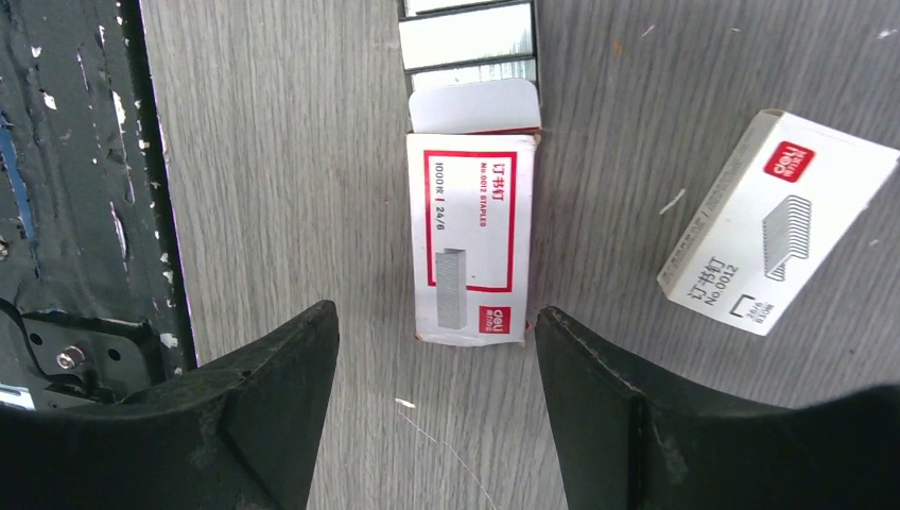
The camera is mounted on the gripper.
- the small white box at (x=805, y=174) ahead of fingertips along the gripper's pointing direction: 0.7 cm.
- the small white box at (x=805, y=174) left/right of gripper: Right.
